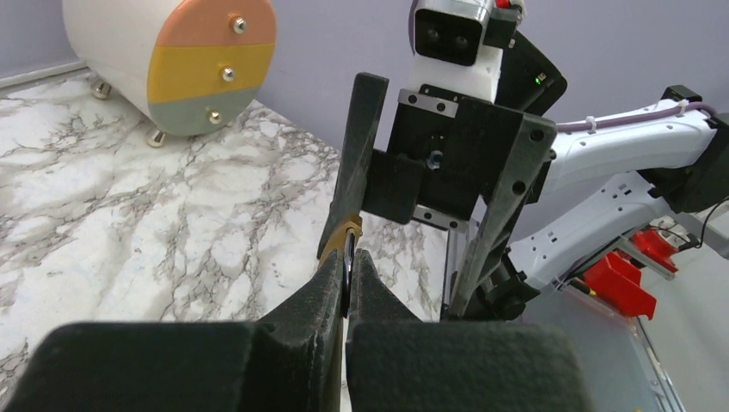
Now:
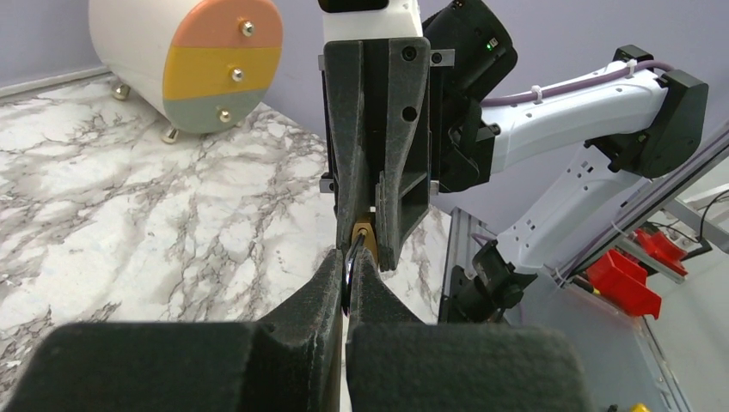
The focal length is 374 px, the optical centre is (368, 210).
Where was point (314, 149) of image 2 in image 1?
[308, 149]
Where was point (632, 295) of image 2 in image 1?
[627, 296]
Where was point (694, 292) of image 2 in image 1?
[683, 287]
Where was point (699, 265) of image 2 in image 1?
[681, 258]
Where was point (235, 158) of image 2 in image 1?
[226, 161]
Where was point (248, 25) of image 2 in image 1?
[239, 21]
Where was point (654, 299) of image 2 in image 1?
[649, 301]
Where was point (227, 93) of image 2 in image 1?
[217, 94]
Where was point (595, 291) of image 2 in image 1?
[591, 292]
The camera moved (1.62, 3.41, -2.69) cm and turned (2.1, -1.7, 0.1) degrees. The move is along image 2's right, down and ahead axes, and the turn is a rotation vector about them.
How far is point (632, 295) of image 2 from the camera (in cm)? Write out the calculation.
In image 1: (627, 296)
Lens distortion: small
Corrected for the turn = (627, 296) rotated by (-2.1, 1.7, -0.1) degrees = (646, 312)
Parallax in y = 312 - 295 = 17 px
Pixels from centre = 312 - 210 = 102 px
Depth = (focal length * move down - pixels from centre * move ahead) / parallax = (374 * 3.41 - 102 * (-2.69)) / 17 = (1275.34 - (-274.38)) / 17 = 1549.72 / 17 = 91.2 cm
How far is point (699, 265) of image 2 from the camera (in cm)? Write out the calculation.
In image 1: (681, 258)
Lens distortion: small
Corrected for the turn = (681, 258) rotated by (-2.1, 1.7, -0.1) degrees = (702, 273)
Parallax in y = 273 - 265 = 8 px, too small to triangulate
Depth by eye ≈ 214.9 cm
